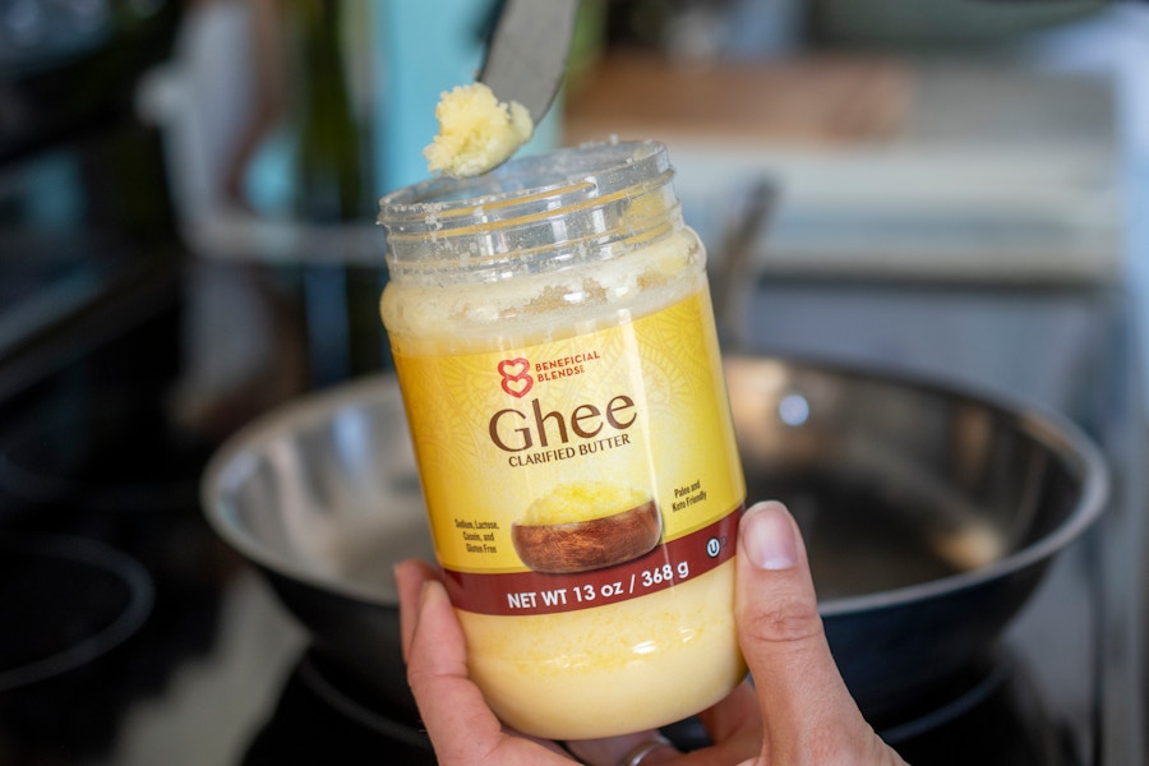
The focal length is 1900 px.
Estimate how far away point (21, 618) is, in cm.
62.2
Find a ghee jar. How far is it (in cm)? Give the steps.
Location: (573, 433)
Opposite edges: (527, 157), (624, 729)
Apparent span = sqrt((624 - 527)^2 + (729 - 157)^2) = 580 px
Real span: about 13.1 cm
Distance = focal length * real span / apparent span = 1900 * 13.1 / 580 = 42.9 cm
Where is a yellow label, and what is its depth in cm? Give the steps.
Location: (573, 437)
Opposite edges: (420, 470), (727, 404)
Apparent span = sqrt((727 - 420)^2 + (470 - 404)^2) = 314 px
Real span: about 7.0 cm
Distance = focal length * real span / apparent span = 1900 * 7.0 / 314 = 42.4 cm
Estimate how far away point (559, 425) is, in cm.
41.7
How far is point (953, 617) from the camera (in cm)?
49.5
